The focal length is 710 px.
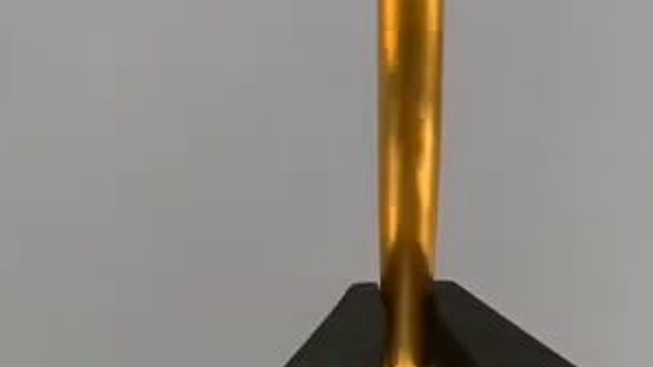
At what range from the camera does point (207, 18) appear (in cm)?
16.5

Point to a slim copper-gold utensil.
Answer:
(410, 49)

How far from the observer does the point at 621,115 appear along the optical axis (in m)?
0.180

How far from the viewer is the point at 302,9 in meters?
0.167

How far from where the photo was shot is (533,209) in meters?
0.183

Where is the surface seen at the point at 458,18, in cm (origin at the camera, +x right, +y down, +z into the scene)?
(3.2, -4.0, 17.1)

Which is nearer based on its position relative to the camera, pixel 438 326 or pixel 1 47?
pixel 438 326

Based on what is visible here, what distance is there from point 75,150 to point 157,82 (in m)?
0.025

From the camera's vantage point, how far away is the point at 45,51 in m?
0.163

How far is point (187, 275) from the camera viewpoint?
17.9 centimetres

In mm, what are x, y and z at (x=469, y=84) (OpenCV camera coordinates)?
(35, -24, 174)

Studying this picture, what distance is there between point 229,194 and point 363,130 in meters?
0.036

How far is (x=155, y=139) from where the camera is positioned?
170 mm

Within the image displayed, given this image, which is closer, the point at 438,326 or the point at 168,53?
the point at 438,326

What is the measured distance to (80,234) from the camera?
174mm

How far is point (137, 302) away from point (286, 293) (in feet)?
0.123

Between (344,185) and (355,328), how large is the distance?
9.2cm
